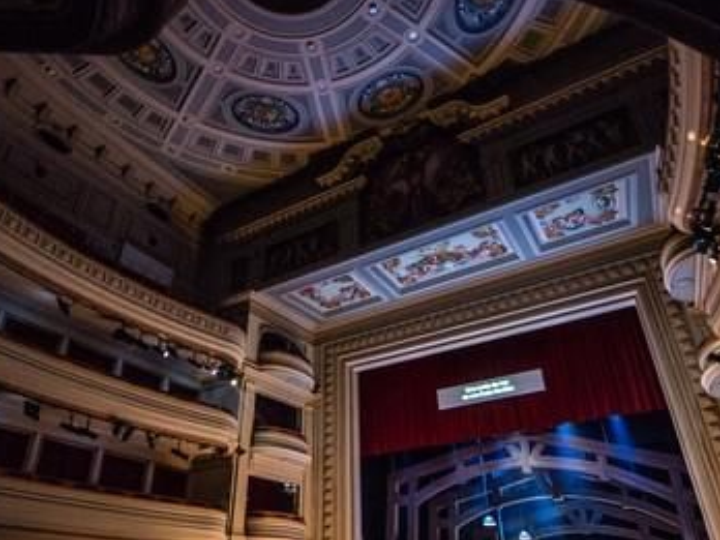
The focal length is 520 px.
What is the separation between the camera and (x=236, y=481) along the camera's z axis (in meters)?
11.8

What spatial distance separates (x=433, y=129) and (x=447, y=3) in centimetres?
268

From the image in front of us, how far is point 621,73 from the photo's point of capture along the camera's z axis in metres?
10.9

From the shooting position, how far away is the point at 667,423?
1336cm

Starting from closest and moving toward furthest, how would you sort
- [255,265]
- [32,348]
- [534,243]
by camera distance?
[32,348] < [534,243] < [255,265]

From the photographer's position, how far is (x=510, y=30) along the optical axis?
467 inches

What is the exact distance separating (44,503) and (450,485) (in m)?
9.98

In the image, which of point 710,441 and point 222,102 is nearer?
point 710,441

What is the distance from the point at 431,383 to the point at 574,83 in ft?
25.0

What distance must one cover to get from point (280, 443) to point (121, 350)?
455 centimetres

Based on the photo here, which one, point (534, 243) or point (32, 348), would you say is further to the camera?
point (534, 243)

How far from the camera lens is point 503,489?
51.1 feet

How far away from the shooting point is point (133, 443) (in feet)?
40.3

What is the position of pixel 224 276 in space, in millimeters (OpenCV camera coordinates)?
(-3902, 206, 14852)

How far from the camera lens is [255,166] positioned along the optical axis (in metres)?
15.0

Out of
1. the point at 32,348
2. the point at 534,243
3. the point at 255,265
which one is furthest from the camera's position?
the point at 255,265

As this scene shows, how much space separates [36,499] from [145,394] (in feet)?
8.99

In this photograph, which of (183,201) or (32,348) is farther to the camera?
(183,201)

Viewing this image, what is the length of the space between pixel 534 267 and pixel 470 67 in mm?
5055

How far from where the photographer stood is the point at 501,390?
480 inches

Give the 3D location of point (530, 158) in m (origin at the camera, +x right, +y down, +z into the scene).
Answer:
(3.60, -2.34, 11.26)

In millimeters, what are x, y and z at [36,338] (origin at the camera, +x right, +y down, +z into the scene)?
(-7088, 1509, 11161)

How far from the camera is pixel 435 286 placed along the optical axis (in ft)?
44.1
